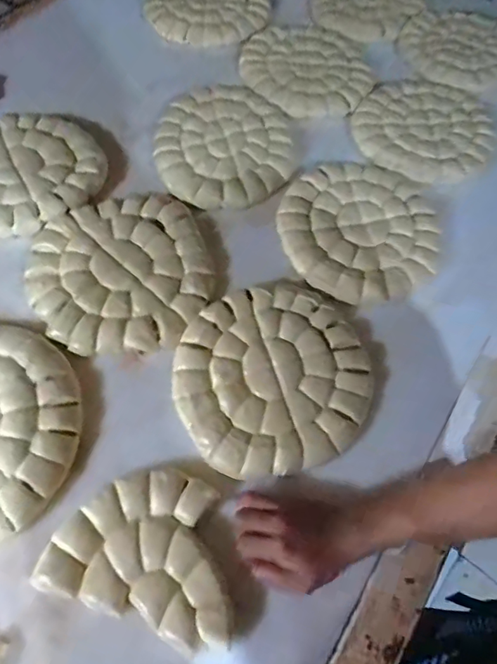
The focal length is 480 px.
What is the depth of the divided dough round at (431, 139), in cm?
89.3
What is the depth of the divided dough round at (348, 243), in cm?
76.8
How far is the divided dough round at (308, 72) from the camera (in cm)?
96.0
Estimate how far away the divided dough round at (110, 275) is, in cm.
70.1
